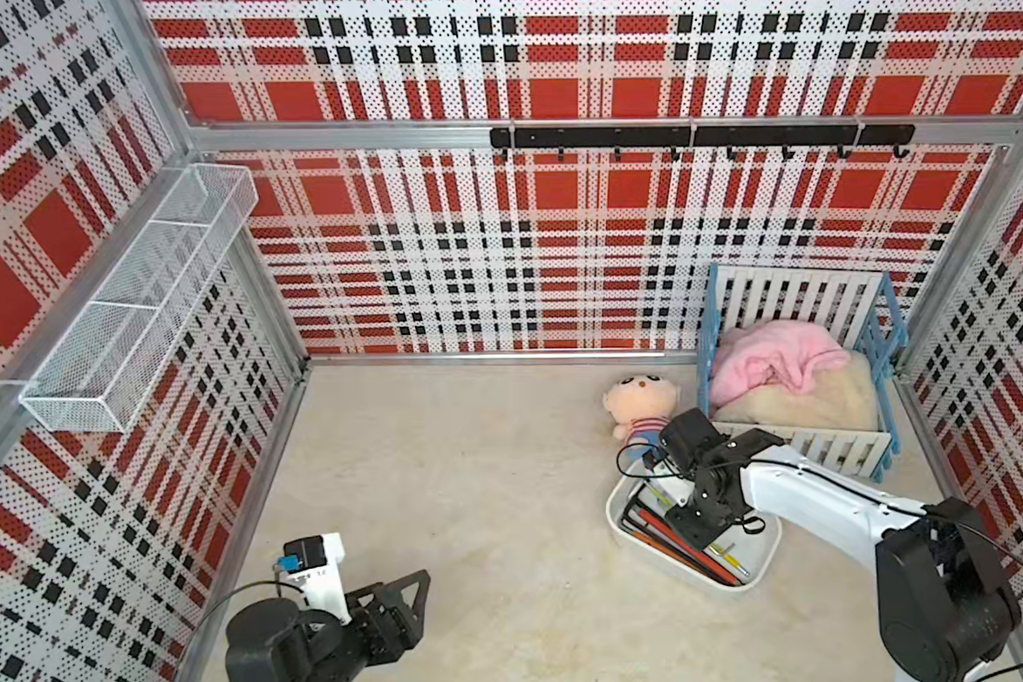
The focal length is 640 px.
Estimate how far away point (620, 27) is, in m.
0.822
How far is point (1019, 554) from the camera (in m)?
0.963
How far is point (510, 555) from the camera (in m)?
0.976
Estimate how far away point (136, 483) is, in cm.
83.0
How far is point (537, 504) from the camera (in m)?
1.035
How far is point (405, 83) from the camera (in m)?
0.875
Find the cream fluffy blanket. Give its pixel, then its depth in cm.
(750, 359), 102.1 cm
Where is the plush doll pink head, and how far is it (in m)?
(644, 397), 1.067 m
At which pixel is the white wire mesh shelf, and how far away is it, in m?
(96, 378), 0.695 m
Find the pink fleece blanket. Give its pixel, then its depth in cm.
(751, 352), 100.9 cm
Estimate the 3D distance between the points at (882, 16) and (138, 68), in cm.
95.6
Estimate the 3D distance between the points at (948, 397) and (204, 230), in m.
1.196
